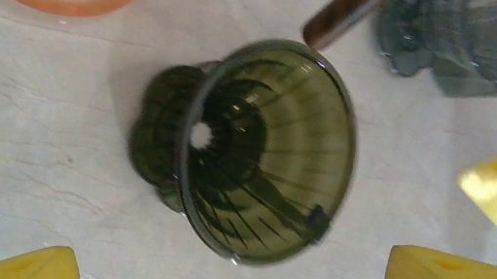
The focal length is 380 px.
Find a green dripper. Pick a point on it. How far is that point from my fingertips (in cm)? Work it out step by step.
Where the fingertips would meet: at (231, 266), depth ≈ 9.3 cm
Green dripper: at (254, 150), depth ≈ 23.6 cm
Ahead = object depth - fingertip depth = 23.6 - 9.3 = 14.3 cm
Right of the fingertips ≈ 1.5 cm
Down from the fingertips ≈ -1.8 cm
Total distance = sqrt(ahead^2 + right^2 + down^2) = sqrt(14.3^2 + 1.5^2 + (-1.8)^2) = 14.5 cm
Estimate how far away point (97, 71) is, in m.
0.211
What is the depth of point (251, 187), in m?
0.225
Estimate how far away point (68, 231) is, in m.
0.209
